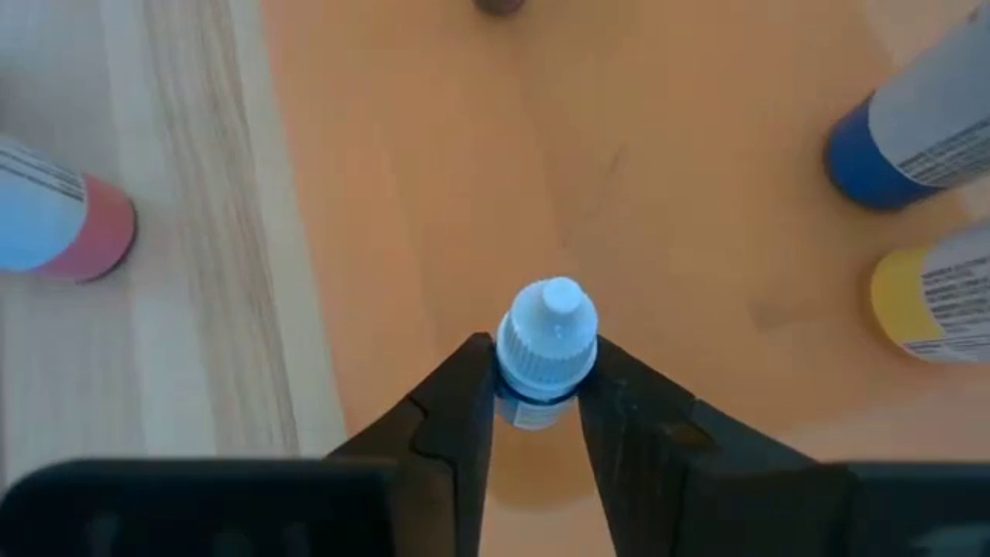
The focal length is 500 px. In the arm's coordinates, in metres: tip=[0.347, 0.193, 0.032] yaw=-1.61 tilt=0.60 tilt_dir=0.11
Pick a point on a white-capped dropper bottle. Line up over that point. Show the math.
White-capped dropper bottle: at (548, 330)
Where the gripper would land: (544, 363)
Gap right in the image: about 0.001 m
Gap up in the image: about 0.004 m
Image right, in the arm's axes = (cos(yaw), sin(yaw)) = (cos(-1.61), sin(-1.61)) = (-0.039, -0.999)
Image up, in the arm's axes = (-sin(yaw), cos(yaw)) = (0.999, -0.039)
Move = gap right * image right + gap up * image up = 0.001 * (-0.039, -0.999) + 0.004 * (0.999, -0.039) = (0.004, -0.001) m
Goal = tip + move = (0.347, 0.193) + (0.004, -0.001) = (0.351, 0.192) m
Distance to move = sqrt(0.004^2 + (-0.001)^2) = 0.004 m
Lined up before moving (within 0.02 m)? 0.004 < 0.02, so yes
